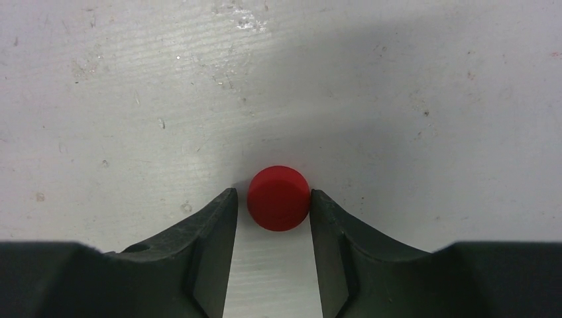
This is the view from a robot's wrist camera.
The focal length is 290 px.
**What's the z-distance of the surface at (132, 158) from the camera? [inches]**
5.7 in

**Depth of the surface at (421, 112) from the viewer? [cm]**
13.6 cm

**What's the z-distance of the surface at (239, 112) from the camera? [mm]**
137 mm

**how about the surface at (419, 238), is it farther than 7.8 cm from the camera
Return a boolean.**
True

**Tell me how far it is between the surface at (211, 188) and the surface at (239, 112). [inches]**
1.7 in

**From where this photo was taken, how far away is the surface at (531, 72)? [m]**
0.130 m

